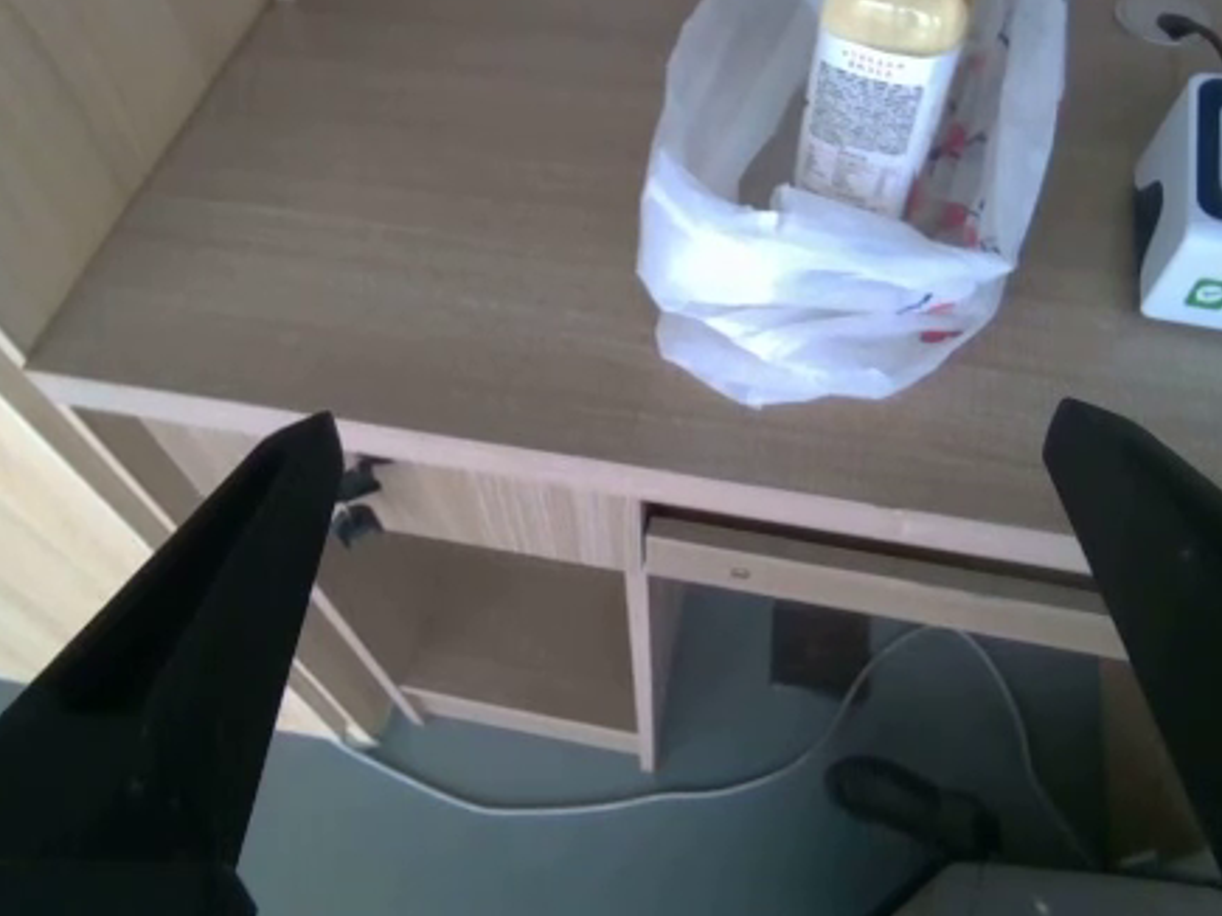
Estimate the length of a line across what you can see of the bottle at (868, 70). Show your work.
Actual size ≈ 5.6 cm
Endpoints: (817, 55), (949, 94)
Size in pixels = sqrt((949 - 817)^2 + (94 - 55)^2) = 138 px
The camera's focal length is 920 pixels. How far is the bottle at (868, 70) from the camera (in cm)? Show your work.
Depth = focal length * actual size / size in pixels = 920 * 5.6 / 138 = 37.3 cm
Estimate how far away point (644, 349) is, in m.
0.426
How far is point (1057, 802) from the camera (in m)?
0.934
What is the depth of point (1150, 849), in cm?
87.2
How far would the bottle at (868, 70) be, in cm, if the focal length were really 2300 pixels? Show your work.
Depth = focal length * actual size / size in pixels = 2300 * 5.6 / 138 = 93.3 cm
